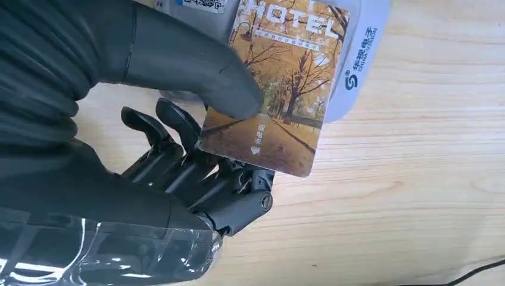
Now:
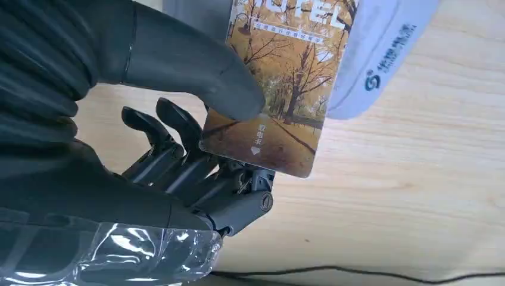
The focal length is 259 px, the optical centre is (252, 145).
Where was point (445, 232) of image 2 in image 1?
[443, 227]
